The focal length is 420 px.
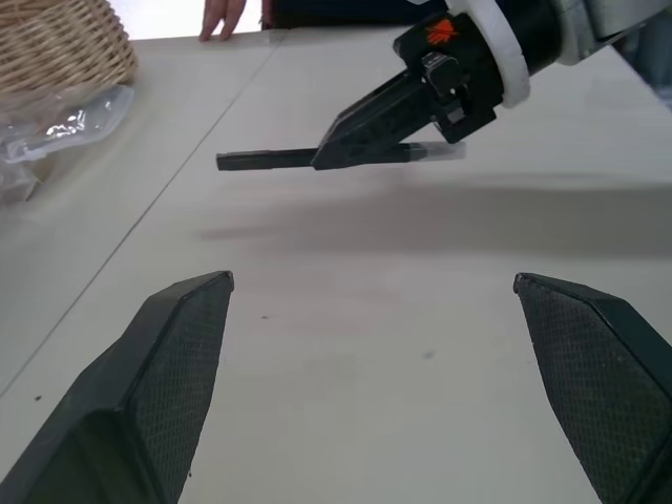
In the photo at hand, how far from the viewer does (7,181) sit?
0.290 meters

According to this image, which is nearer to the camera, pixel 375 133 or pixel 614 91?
pixel 375 133

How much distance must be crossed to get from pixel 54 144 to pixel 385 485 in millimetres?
327

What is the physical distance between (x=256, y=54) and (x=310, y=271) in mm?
424

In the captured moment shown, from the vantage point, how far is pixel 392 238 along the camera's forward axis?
0.243 m

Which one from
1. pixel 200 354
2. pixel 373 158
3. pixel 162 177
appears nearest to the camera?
pixel 200 354

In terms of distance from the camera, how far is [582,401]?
0.076 meters

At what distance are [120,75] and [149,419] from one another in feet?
1.647

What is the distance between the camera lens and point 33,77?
1.306 ft

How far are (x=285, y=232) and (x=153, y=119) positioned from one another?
251 millimetres

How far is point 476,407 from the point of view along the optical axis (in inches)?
6.55

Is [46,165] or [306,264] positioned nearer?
[306,264]

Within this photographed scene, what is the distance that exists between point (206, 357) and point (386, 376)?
0.374 ft

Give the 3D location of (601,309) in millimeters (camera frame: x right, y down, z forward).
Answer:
(47, 10, 73)

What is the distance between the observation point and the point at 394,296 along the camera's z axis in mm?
214

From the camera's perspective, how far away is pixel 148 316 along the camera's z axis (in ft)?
0.237

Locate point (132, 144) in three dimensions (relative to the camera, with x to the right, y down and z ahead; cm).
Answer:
(-18.7, -10.0, 37.8)

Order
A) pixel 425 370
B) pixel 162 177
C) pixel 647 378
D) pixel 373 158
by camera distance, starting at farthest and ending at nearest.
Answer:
1. pixel 162 177
2. pixel 373 158
3. pixel 425 370
4. pixel 647 378

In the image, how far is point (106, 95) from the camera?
0.391 m

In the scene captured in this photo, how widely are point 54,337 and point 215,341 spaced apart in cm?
18.4

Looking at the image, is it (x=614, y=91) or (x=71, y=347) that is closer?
(x=71, y=347)

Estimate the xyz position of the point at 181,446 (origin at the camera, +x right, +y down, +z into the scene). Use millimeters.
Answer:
(-27, 34, 72)

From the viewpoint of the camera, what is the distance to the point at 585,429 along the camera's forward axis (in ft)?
0.245
